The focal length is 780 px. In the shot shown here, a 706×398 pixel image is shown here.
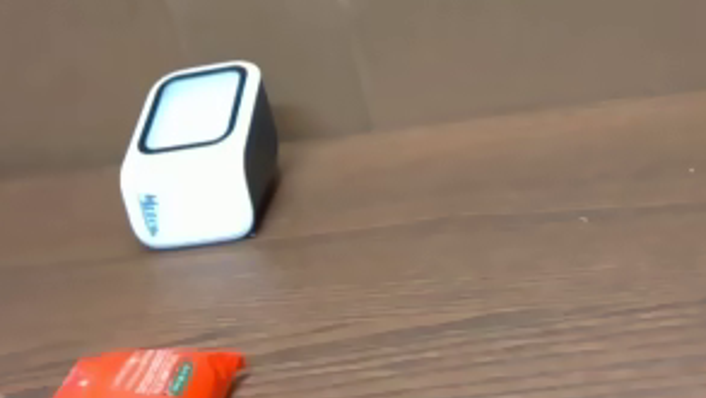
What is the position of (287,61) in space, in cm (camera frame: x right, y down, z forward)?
(-5.4, -11.6, 66.0)

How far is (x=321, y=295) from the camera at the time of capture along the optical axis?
0.464m

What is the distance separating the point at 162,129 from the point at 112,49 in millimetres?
169

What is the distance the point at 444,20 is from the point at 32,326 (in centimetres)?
36.7

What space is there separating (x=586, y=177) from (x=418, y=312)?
0.551 feet

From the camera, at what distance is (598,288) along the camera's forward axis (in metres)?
0.410

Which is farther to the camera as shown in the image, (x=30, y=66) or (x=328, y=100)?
(x=30, y=66)

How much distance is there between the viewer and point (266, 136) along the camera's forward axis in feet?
1.953

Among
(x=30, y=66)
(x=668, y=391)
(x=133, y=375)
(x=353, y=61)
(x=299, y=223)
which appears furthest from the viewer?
(x=30, y=66)

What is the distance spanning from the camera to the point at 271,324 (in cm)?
45.2

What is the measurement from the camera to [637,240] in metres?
0.439

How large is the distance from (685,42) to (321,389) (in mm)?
391

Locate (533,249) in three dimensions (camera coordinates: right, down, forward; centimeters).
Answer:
(10.7, 2.9, 45.6)

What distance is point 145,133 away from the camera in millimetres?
565

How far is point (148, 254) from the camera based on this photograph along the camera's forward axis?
0.562m

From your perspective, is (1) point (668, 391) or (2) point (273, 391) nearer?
(1) point (668, 391)

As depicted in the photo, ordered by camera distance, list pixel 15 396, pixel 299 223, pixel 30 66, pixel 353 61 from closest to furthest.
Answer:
pixel 15 396 < pixel 299 223 < pixel 353 61 < pixel 30 66

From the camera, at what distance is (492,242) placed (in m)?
0.471

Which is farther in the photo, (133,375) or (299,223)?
(299,223)

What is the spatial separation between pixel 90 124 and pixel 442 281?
0.426 meters

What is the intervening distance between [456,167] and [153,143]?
21.7cm

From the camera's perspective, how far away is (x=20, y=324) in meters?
0.519

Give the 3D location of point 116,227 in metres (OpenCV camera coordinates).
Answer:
(-0.180, 0.022, 0.615)
